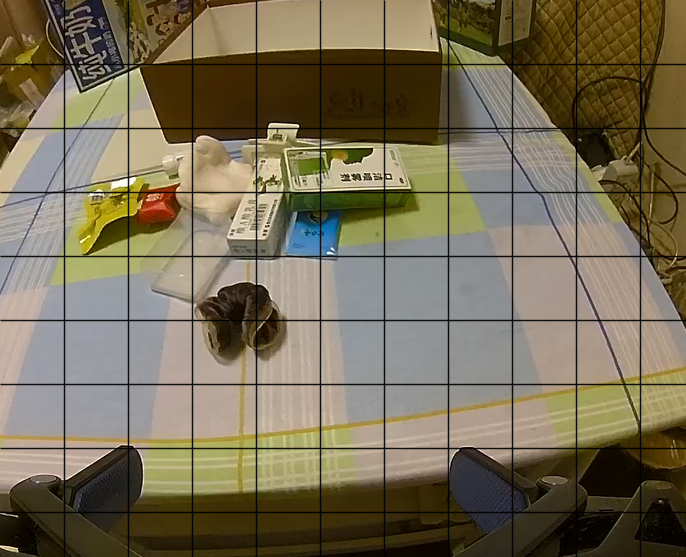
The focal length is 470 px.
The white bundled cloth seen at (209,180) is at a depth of 47.2 centimetres.
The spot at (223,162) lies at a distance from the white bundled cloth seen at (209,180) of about 3.3 centimetres.
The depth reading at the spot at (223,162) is 49.3 centimetres.
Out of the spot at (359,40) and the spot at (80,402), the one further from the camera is the spot at (359,40).
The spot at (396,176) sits 44.8 centimetres from the camera.
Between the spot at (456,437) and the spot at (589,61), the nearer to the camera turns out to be the spot at (456,437).
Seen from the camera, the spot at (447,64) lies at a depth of 67.9 centimetres.
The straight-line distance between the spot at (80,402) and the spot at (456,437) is 29.8 centimetres.
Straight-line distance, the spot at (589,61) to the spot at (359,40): 54.2 centimetres.
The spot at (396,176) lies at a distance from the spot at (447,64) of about 34.9 centimetres.
